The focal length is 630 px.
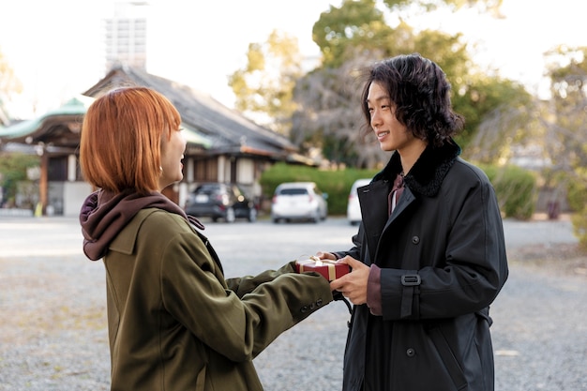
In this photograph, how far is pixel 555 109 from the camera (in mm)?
11094

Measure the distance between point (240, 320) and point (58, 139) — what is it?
26.1m

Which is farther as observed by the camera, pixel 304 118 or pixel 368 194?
pixel 304 118

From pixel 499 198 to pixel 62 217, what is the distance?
18353mm

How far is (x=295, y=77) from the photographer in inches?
1336

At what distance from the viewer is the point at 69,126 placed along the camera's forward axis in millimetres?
24219

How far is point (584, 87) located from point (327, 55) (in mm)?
21567

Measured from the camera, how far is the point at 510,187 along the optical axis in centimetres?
1213

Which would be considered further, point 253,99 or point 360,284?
point 253,99

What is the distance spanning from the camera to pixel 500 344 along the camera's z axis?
5.47 metres

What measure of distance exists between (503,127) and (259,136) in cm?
2161

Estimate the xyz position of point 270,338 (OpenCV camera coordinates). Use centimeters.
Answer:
(-6, 38, 166)

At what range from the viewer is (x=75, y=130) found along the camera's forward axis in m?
24.6

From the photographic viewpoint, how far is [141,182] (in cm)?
160

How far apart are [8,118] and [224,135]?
16230mm

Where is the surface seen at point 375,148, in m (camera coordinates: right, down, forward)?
(3.61, -2.06, 27.59)

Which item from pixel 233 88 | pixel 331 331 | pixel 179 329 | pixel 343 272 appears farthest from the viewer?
pixel 233 88

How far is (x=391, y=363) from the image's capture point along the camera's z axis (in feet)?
6.07

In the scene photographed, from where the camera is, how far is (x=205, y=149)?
2522 centimetres

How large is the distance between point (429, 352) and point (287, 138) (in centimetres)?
3310

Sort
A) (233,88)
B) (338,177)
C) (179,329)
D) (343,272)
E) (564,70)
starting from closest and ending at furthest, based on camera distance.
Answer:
(179,329) → (343,272) → (564,70) → (338,177) → (233,88)

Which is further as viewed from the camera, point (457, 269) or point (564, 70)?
point (564, 70)

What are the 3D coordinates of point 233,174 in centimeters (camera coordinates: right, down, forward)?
(-269, -92, 2792)
